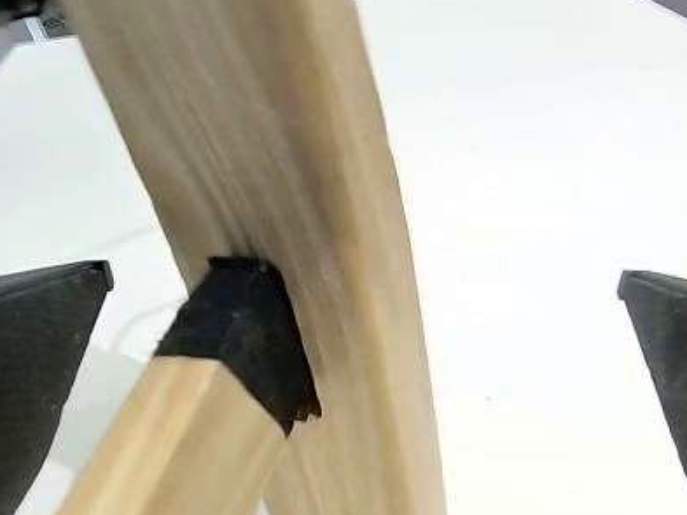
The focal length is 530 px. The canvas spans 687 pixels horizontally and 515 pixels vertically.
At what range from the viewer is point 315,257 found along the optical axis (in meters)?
0.07

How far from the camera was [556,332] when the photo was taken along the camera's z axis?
0.24 meters

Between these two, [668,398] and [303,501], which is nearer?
[668,398]

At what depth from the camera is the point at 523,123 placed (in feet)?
1.23

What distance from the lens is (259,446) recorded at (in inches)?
2.70

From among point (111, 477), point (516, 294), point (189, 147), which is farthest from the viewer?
point (516, 294)

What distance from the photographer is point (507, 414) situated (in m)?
0.21

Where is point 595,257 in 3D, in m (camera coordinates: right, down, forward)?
(0.133, 0.000, 0.274)

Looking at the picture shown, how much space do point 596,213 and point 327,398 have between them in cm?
26.4

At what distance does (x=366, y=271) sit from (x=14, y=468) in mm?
56

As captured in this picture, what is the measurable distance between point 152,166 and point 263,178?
0.75 inches

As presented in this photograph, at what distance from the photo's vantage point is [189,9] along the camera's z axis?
0.06 meters

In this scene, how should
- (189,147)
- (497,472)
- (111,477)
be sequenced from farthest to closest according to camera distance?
(497,472) > (189,147) > (111,477)

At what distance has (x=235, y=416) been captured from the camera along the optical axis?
64 millimetres

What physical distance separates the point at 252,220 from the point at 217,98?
17 mm

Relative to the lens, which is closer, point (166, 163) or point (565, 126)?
point (166, 163)

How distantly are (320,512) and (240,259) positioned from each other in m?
0.06

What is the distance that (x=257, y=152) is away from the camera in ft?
0.23

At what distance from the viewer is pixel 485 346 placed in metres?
0.24

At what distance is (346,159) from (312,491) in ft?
0.22

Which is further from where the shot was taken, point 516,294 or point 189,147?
point 516,294

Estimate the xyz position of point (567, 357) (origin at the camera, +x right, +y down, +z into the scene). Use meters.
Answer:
(0.100, 0.044, 0.232)

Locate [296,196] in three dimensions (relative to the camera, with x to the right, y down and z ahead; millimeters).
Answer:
(-6, -8, 70)
